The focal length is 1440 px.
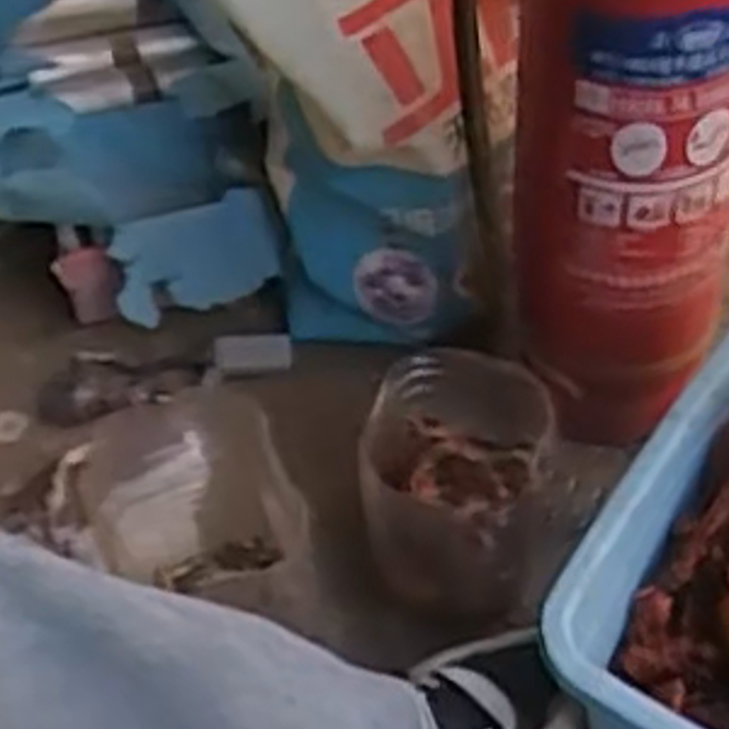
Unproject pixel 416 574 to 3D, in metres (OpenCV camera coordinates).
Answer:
(0.029, 0.113, 0.784)

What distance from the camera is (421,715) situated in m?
0.66

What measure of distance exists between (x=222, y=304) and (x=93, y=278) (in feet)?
0.27

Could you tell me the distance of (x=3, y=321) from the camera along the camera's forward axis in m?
0.98

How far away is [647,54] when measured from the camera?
65.9 cm

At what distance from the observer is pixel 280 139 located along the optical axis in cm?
88.3

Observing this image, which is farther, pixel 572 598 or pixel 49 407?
pixel 49 407

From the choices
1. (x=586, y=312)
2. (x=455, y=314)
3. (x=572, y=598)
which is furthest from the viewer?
(x=455, y=314)

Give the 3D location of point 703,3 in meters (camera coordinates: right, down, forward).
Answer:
(0.153, -0.163, 0.634)

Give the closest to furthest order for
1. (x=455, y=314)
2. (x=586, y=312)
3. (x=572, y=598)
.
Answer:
1. (x=572, y=598)
2. (x=586, y=312)
3. (x=455, y=314)

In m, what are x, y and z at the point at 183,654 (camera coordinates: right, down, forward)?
(-0.059, 0.095, 0.488)

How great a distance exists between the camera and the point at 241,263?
0.93 m

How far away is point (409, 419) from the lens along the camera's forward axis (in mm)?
787

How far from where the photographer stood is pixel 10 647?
43.8 cm

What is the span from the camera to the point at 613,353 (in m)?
0.81

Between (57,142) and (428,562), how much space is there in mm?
366

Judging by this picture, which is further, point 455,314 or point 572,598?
point 455,314

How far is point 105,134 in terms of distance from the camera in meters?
1.00

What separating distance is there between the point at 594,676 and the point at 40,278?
52.5cm

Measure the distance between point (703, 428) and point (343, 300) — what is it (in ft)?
0.92

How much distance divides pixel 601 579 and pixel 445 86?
30.0 cm

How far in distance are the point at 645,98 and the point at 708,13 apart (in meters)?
0.06
